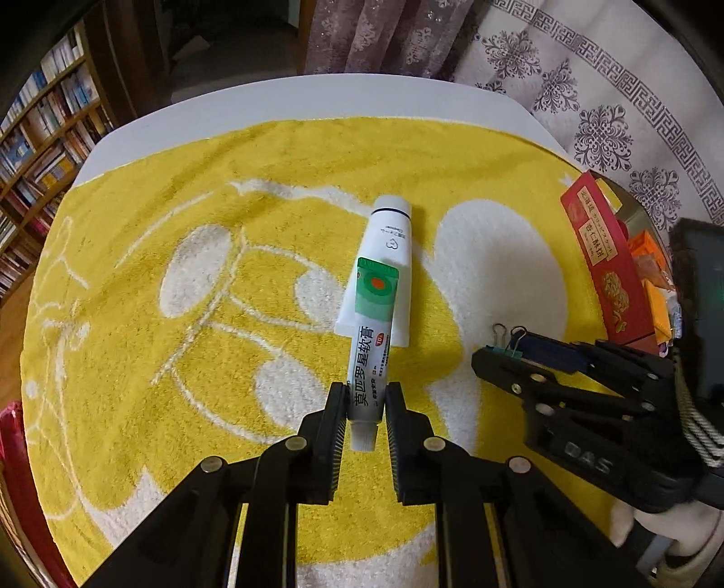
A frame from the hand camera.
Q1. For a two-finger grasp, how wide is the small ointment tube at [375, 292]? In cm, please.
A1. The small ointment tube at [375, 292] is approximately 1.7 centimeters in width.

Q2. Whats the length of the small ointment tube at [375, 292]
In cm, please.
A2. In the real world, the longest dimension of the small ointment tube at [375, 292] is about 9.5 centimeters.

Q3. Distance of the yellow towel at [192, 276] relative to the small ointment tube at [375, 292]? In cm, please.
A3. As the crow flies, the small ointment tube at [375, 292] to the yellow towel at [192, 276] is 12.9 centimeters.

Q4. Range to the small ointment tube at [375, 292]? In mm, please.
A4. Along the camera's viewing axis, the small ointment tube at [375, 292] is 137 millimeters out.

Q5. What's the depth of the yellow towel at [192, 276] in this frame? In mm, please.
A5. The yellow towel at [192, 276] sits 164 millimeters from the camera.

